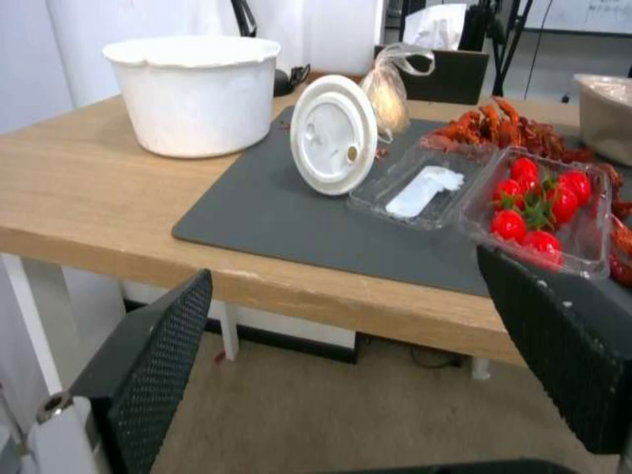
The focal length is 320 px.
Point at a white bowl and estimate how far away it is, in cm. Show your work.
Position in the image: (196, 91)
Opposite edges: (123, 97), (272, 97)
Apparent span = 272 - 123 = 149 px
True span ~ 18.5 cm
Depth = focal length * true span / apparent span = 320 * 18.5 / 149 = 39.7 cm
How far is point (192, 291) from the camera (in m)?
0.102
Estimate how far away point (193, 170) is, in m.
0.394
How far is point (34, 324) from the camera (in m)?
0.483
